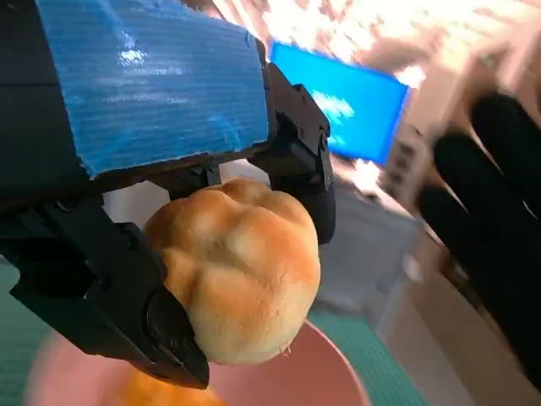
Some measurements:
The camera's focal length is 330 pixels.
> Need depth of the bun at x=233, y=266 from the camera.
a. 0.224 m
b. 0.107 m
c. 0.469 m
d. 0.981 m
b
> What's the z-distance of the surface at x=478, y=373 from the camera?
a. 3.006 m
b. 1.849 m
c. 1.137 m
b
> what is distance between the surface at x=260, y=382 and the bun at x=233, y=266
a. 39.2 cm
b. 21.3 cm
b
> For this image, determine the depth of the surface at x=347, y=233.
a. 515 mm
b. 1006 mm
b
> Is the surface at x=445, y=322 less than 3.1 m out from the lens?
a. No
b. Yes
b
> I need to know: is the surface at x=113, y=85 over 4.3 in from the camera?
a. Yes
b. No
b
